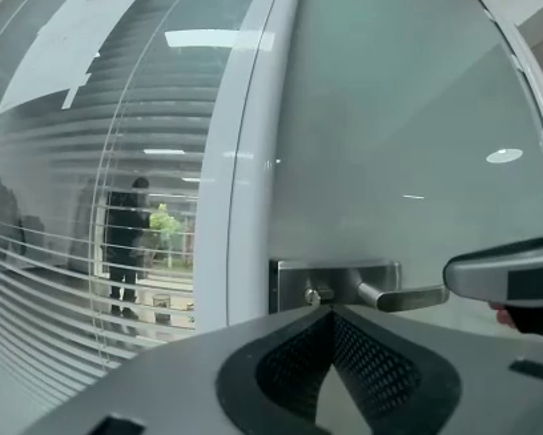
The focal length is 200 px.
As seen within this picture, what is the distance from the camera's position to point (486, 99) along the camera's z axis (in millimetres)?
252

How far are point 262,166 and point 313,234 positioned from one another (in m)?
0.101

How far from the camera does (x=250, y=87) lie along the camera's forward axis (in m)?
0.204

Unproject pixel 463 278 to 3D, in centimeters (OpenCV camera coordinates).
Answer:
(13.7, 5.0, 10.2)

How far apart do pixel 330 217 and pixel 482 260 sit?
0.171 meters

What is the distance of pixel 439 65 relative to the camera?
0.853 ft

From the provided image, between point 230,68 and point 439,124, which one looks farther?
point 439,124

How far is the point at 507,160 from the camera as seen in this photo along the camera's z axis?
240 mm

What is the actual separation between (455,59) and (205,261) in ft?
2.115

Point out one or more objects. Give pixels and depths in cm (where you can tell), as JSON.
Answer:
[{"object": "person", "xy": [125, 236]}, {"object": "handle", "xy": [365, 290], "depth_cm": 20.3}]

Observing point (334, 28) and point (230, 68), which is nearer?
point (230, 68)

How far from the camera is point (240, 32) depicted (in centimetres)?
20.8

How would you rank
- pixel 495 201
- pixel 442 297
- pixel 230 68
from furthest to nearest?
pixel 495 201 > pixel 230 68 > pixel 442 297

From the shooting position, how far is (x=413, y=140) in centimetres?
25.0

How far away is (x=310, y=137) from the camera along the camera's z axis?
250mm

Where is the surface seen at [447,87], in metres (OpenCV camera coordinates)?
(0.343, -0.273, 0.255)

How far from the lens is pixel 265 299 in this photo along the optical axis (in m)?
0.210

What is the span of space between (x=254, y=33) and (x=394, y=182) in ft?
0.929
